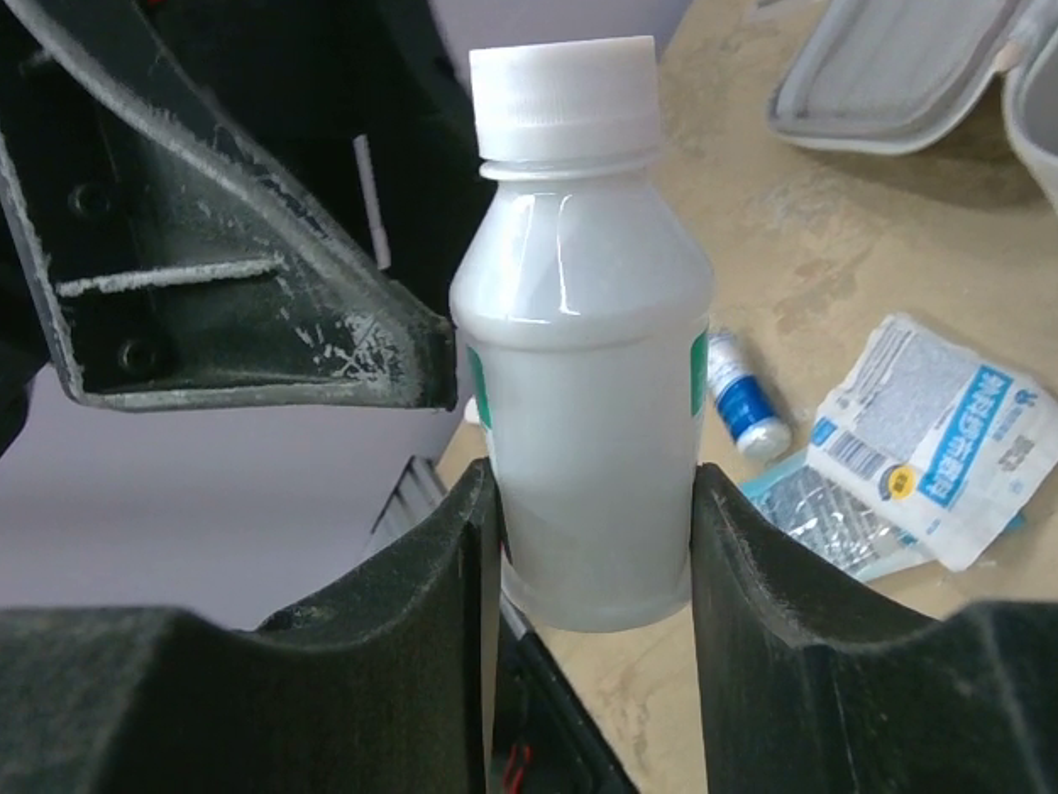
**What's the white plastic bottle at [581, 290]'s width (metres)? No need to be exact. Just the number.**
0.04

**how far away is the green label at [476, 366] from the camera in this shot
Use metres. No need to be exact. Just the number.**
0.12

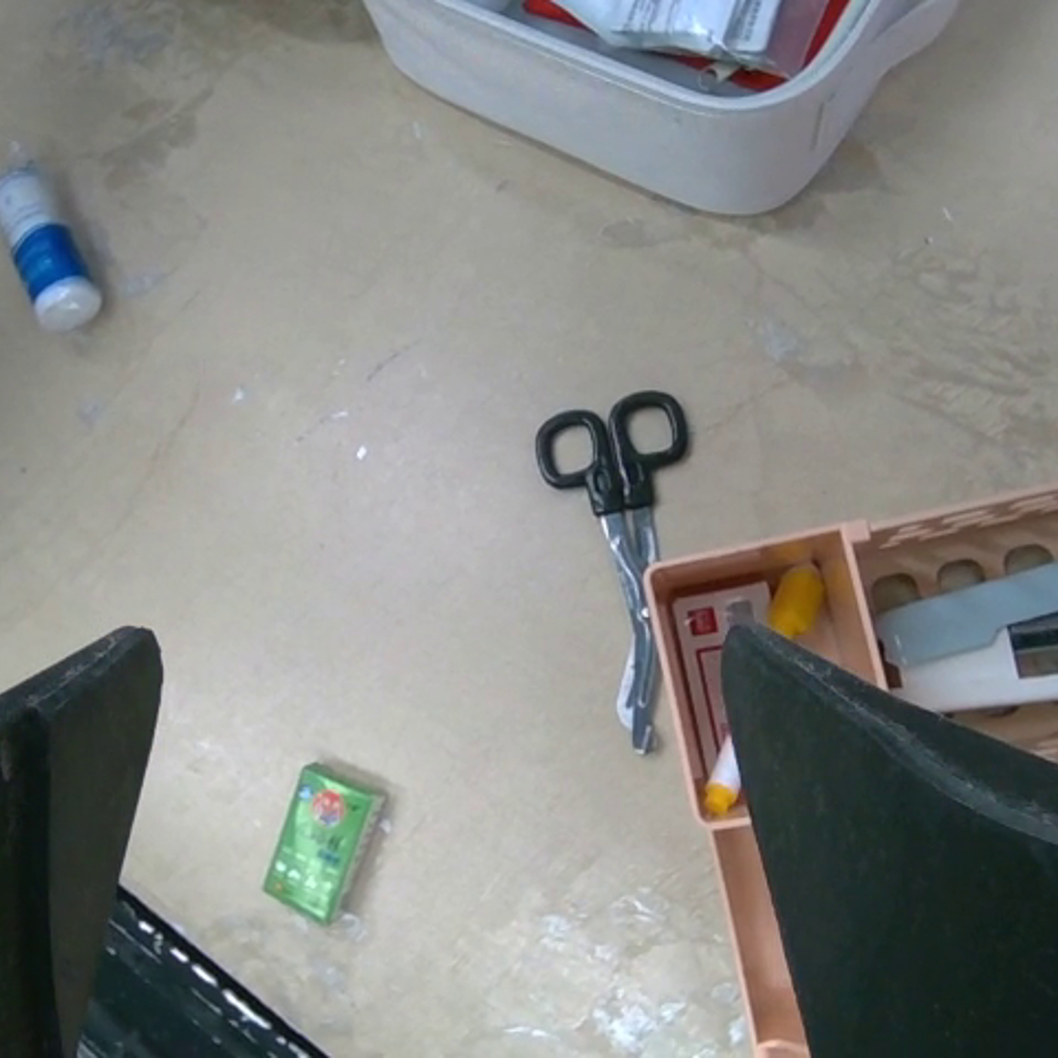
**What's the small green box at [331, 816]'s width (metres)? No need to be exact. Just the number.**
0.04

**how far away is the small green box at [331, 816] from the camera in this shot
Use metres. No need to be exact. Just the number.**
0.40

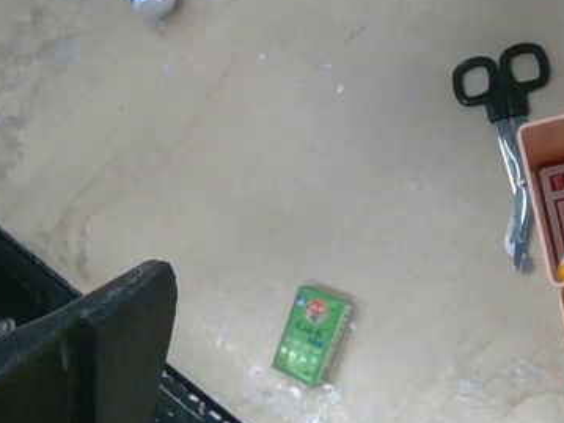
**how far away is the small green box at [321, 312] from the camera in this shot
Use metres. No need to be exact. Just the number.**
0.44

